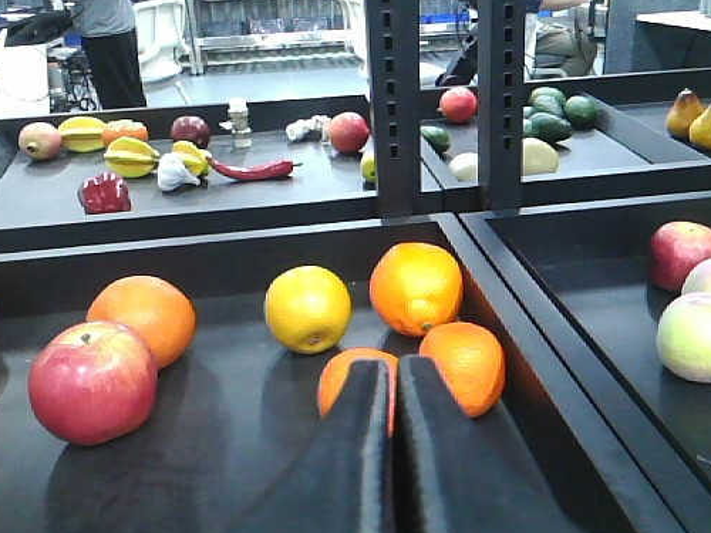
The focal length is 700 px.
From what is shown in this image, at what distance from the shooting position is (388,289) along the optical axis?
2.254 ft

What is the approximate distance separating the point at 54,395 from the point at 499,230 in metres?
0.500

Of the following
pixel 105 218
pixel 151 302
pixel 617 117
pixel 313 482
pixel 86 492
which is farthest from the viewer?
pixel 617 117

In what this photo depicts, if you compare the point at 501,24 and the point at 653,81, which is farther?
the point at 653,81

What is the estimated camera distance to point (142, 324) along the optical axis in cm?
64.9

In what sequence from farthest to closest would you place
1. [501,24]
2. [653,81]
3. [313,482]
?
[653,81], [501,24], [313,482]

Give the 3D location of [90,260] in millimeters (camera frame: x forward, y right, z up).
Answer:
(806, -295, 7)

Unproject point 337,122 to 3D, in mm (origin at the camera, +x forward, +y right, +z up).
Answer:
(1342, -37, 273)

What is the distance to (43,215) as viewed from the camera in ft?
3.765

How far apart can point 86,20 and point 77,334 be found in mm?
3015

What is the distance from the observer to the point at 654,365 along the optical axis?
63.5cm

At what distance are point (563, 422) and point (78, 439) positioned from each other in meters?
0.367

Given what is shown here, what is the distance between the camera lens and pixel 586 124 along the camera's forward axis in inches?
57.57

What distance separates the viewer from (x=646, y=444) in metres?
0.445

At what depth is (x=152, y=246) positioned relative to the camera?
0.810m

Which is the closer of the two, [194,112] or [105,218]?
[105,218]

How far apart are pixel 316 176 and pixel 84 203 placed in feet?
1.258

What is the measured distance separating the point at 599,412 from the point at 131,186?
0.982m

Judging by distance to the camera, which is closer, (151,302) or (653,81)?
(151,302)

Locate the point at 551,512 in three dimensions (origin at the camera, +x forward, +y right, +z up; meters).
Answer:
(0.074, 0.020, -0.025)

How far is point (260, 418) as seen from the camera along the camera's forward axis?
24.13 inches

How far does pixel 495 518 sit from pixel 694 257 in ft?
2.415

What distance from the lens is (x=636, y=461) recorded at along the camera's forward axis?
0.433 metres
